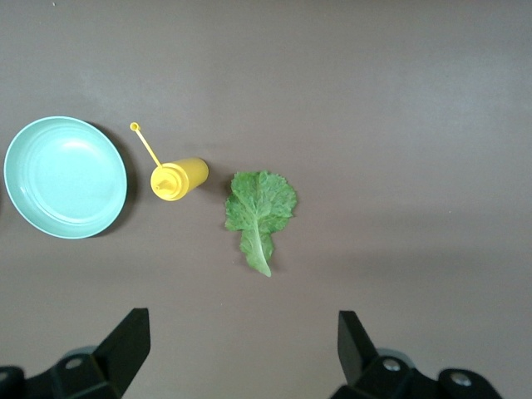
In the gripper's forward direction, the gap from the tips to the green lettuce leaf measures 36.3 cm.
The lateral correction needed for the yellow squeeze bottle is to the left.
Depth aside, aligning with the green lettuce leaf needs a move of 0.3 cm to the right and 1.4 cm up.
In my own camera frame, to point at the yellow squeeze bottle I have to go up.
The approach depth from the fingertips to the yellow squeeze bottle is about 23.1 cm.
